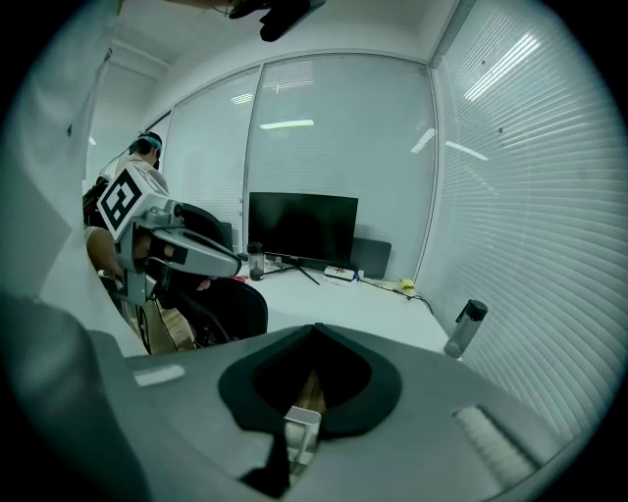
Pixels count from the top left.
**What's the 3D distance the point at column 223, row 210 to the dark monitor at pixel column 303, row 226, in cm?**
roughly 71.4 centimetres

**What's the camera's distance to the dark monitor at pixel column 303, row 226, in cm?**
Maybe 77.8 centimetres.

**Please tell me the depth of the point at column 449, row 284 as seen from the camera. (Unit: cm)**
About 54.1 centimetres.

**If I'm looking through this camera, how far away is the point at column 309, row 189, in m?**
0.892 metres.

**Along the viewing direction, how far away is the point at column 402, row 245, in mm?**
Depth: 848 millimetres.

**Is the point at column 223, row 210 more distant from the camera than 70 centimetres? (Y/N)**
Y

